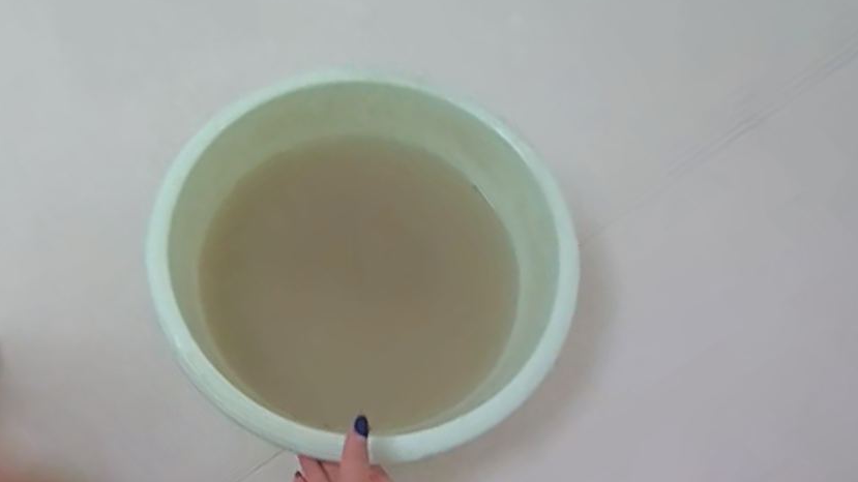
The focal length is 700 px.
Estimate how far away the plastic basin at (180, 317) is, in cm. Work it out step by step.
Opposite edges: (144, 261), (579, 261)
Real size ≈ 37.2 cm
Size in the image = 579 − 144 = 435 px
Distance = focal length × real size / size in the image = 700 × 37.2 / 435 = 59.9 cm
